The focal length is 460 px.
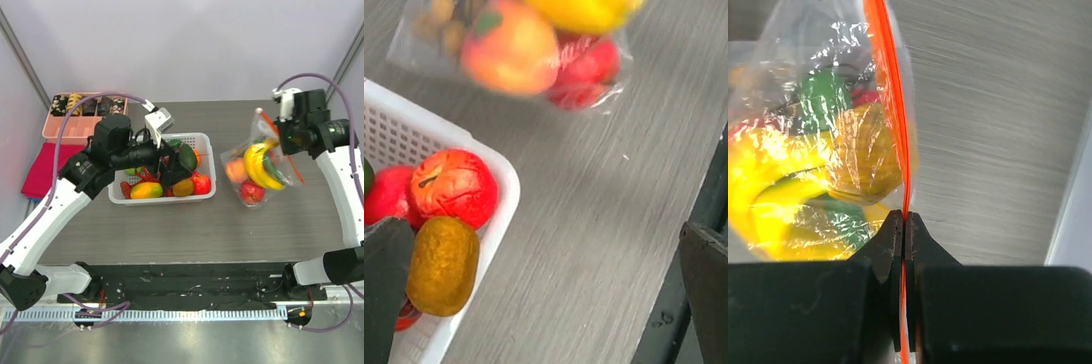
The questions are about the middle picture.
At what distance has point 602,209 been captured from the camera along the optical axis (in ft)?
1.664

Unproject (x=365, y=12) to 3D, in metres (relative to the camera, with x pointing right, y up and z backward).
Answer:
(-0.206, 0.194, -0.524)

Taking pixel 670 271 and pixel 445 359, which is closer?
pixel 445 359

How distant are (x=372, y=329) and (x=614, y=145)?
0.442 m

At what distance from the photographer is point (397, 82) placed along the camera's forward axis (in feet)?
1.658

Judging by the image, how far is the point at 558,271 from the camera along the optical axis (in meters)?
0.475

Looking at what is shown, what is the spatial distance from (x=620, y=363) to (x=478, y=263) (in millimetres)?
201

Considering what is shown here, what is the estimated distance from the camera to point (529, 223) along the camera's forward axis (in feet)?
1.590

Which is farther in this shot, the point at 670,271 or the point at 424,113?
the point at 670,271

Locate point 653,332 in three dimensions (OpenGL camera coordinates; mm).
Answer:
(114, -160, -491)

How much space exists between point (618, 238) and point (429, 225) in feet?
0.796

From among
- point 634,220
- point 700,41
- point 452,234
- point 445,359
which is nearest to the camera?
point 452,234

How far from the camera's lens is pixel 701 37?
618mm

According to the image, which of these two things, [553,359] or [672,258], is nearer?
[553,359]

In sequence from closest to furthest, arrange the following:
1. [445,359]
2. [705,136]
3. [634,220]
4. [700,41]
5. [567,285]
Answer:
[445,359] → [567,285] → [634,220] → [705,136] → [700,41]

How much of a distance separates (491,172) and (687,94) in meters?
0.324

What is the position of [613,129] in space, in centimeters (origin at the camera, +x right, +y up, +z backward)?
(8.0, 6.2, -54.2)

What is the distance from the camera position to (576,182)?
20.10 inches

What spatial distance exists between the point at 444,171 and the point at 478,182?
2.7 centimetres

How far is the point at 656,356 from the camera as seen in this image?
48.4 centimetres

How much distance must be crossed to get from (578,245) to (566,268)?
27mm

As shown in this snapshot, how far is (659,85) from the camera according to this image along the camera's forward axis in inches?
22.70

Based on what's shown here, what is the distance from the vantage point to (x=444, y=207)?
13.54 inches
